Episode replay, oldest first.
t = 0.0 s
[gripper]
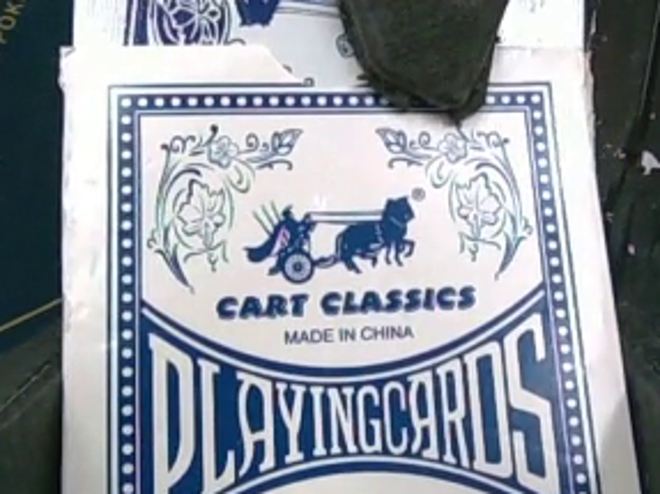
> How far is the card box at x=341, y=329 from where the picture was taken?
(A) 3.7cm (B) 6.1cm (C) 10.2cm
(C) 10.2cm
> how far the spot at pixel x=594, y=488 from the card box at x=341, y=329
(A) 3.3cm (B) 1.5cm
(A) 3.3cm
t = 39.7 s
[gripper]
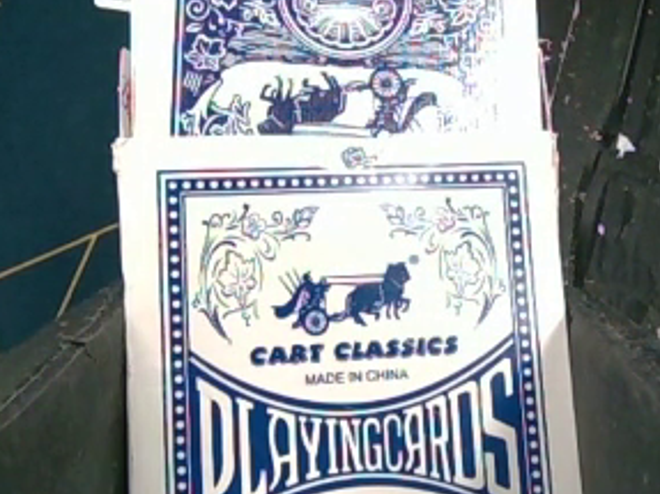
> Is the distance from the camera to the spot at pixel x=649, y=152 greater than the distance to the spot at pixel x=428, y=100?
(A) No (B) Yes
(B) Yes
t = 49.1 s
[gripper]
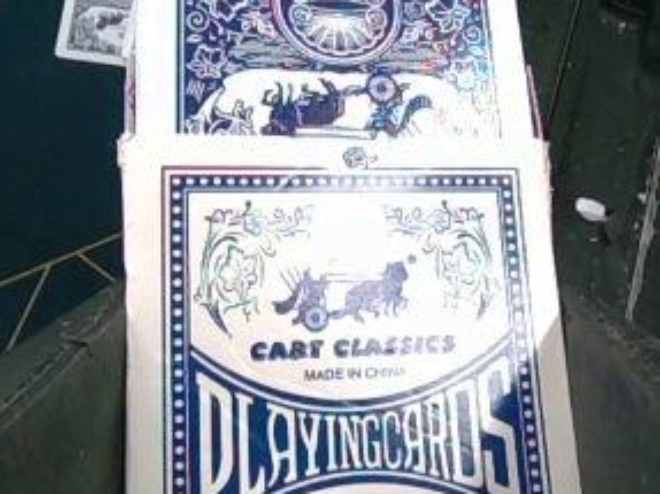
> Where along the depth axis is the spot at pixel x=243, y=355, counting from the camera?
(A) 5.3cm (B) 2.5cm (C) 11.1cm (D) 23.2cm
(C) 11.1cm
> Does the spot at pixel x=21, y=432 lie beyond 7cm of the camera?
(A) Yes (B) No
(A) Yes
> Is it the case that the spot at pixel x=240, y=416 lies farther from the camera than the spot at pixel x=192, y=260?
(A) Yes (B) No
(B) No
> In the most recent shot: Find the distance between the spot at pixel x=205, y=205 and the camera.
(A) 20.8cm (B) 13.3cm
(B) 13.3cm
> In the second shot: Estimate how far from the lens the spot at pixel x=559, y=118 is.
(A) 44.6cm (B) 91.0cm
(A) 44.6cm
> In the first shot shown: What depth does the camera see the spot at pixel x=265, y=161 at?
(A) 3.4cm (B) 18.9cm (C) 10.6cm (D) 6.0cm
(C) 10.6cm
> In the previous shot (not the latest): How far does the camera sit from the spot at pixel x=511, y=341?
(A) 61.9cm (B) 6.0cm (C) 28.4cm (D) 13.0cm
(D) 13.0cm
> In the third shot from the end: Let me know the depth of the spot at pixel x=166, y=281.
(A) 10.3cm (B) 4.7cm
(A) 10.3cm
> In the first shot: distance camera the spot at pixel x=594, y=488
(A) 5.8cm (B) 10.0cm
(B) 10.0cm
